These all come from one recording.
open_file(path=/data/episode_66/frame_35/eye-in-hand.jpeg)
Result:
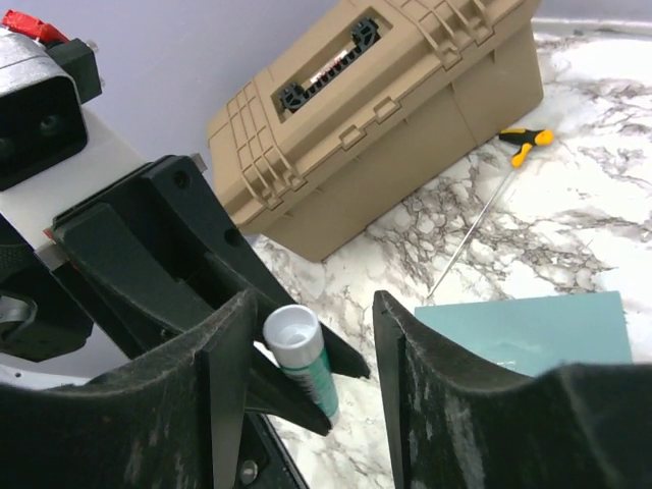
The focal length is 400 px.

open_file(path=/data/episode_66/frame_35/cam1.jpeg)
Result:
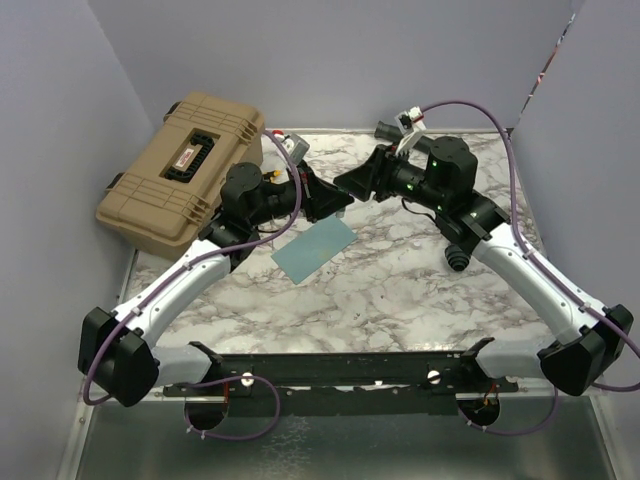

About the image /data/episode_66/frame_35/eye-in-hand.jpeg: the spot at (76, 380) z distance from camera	0.755 m.
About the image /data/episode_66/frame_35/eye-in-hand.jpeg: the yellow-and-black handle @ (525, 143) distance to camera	0.514 m.
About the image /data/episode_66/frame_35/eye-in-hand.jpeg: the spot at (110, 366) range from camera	0.798 m.
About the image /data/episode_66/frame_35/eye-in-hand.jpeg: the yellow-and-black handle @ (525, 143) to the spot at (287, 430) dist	0.500 m.
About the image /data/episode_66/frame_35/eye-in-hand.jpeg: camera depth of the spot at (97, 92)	0.160 m.
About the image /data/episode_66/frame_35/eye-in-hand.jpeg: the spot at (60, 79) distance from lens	0.135 m.
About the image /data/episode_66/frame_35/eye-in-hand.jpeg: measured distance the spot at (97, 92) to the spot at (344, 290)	0.475 m.
